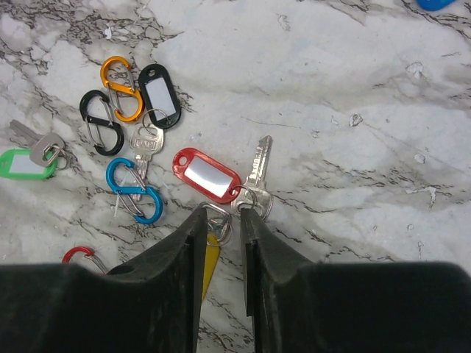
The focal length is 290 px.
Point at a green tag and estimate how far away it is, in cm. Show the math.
Location: (17, 165)
Edges: (28, 149), (28, 179)
Apparent size = 179 - 149 = 30 px
Physical size: about 2.2 cm
Distance = focal length * physical size / apparent size = 290 * 2.2 / 30 = 21.3 cm
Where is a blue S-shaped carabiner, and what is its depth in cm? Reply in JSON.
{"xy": [123, 190], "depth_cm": 18.9}
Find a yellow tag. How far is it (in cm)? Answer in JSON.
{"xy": [213, 257], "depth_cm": 17.6}
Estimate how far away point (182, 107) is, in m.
0.193
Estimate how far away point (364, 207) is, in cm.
16.6
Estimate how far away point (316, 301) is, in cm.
3.3
